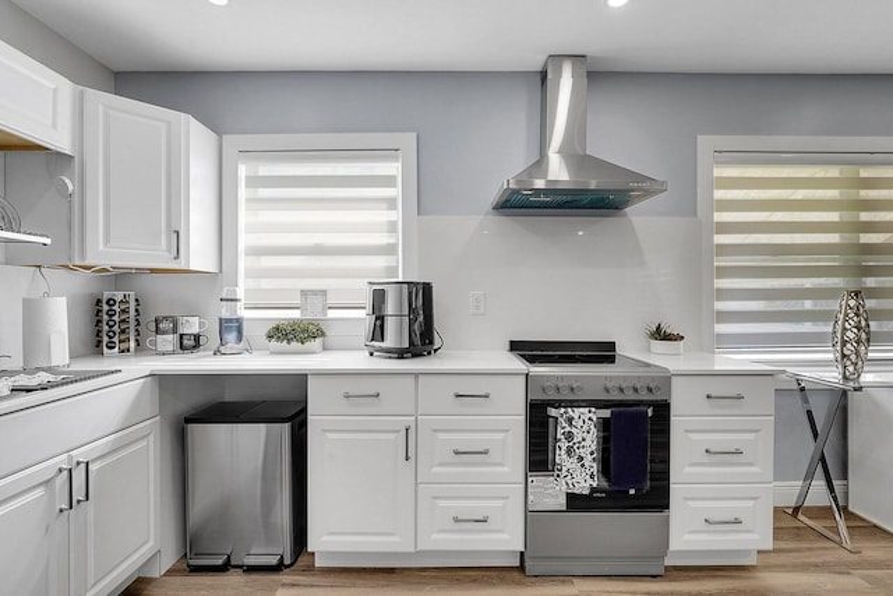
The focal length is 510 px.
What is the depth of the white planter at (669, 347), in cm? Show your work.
Endpoints: (649, 347), (684, 347)
True size ≈ 17.5 cm
Apparent size = 684 − 649 = 35 px
Distance = focal length × true size ÷ apparent size = 510 × 17.5 ÷ 35 = 255.0 cm
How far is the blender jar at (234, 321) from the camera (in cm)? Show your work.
Endpoints: (232, 286), (232, 354)
True size ≈ 34.3 cm
Apparent size = 354 − 286 = 68 px
Distance = focal length × true size ÷ apparent size = 510 × 34.3 ÷ 68 = 257.2 cm
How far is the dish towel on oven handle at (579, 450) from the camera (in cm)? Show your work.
Endpoints: (577, 406), (577, 493)
True size ≈ 34.9 cm
Apparent size = 493 − 406 = 87 px
Distance = focal length × true size ÷ apparent size = 510 × 34.9 ÷ 87 = 204.6 cm
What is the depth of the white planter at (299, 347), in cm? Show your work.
Endpoints: (268, 348), (323, 344)
True size ≈ 27.8 cm
Apparent size = √((323 − 268)² + (348 − 344)²) = 55 px
Distance = focal length × true size ÷ apparent size = 510 × 27.8 ÷ 55 = 257.8 cm
